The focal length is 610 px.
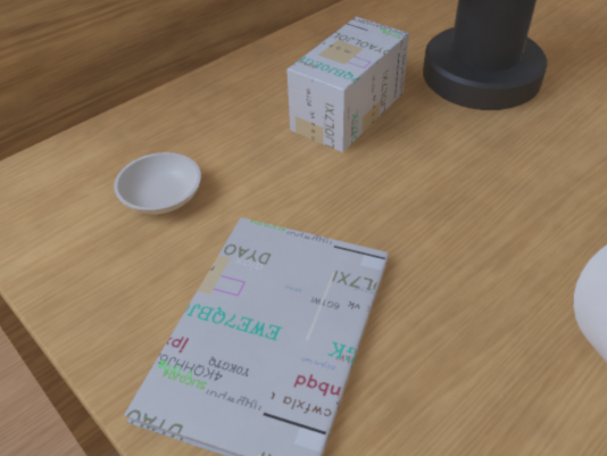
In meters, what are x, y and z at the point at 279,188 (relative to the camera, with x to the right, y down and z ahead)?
(-0.024, -0.039, 0.601)

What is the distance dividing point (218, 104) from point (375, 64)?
0.634 feet

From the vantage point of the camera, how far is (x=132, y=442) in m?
0.427

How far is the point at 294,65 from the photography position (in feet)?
2.006

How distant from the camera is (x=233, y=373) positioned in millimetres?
449

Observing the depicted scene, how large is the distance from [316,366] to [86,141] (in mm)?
375

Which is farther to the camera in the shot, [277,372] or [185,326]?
[185,326]

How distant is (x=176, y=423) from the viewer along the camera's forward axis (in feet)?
1.389

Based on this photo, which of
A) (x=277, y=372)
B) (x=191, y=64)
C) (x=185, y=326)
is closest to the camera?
(x=277, y=372)

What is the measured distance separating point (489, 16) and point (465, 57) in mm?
57

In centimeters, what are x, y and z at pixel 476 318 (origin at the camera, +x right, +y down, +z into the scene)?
(13.9, 7.3, 48.8)

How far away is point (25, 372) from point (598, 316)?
1291 millimetres

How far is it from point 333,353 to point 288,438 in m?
0.073

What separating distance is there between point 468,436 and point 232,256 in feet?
0.776

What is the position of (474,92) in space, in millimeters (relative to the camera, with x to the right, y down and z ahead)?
(188, -149, 663)

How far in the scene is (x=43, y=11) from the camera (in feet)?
2.175

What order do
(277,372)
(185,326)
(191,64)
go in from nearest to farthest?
(277,372)
(185,326)
(191,64)

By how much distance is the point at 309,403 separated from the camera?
1.412ft

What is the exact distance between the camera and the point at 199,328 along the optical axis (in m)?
0.477

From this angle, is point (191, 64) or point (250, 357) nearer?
point (250, 357)

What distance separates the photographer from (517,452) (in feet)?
1.356

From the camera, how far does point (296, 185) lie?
603mm
